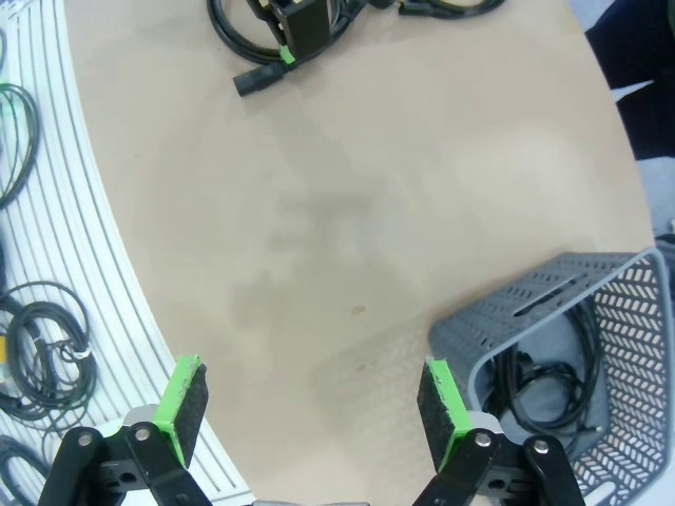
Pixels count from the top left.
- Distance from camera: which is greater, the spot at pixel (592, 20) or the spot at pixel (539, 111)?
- the spot at pixel (592, 20)
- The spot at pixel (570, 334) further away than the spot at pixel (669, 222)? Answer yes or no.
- no
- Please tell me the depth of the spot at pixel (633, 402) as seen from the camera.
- approx. 34.4 cm
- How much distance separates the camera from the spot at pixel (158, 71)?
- approx. 32.7 cm
